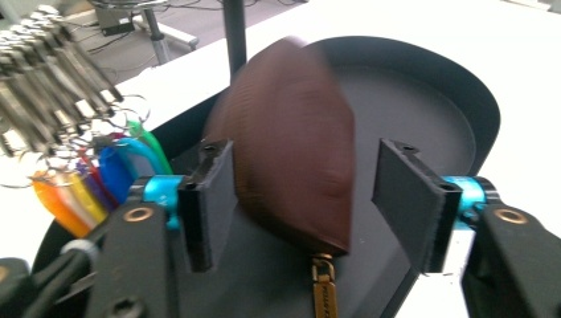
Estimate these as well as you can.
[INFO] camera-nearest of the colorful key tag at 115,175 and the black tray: colorful key tag
